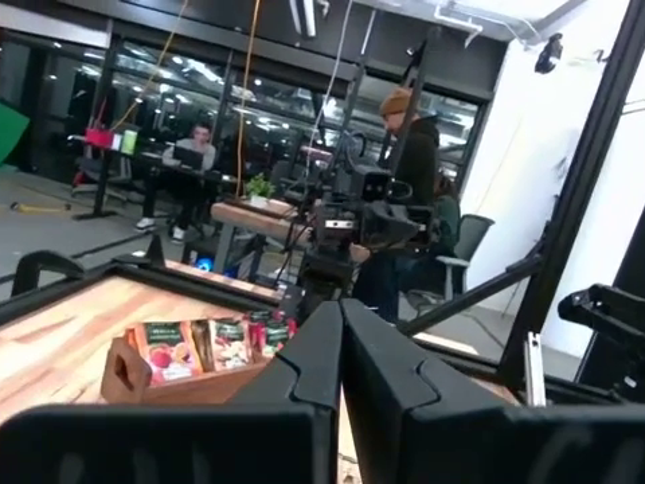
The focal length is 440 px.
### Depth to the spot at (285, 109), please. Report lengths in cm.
Approx. 413.0 cm

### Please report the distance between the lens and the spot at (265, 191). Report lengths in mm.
Approx. 2506 mm

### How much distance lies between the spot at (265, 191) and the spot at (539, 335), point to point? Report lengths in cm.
Approx. 192.1 cm

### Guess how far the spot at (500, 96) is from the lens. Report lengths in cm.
Approx. 417.6 cm

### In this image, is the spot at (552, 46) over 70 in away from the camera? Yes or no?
Yes

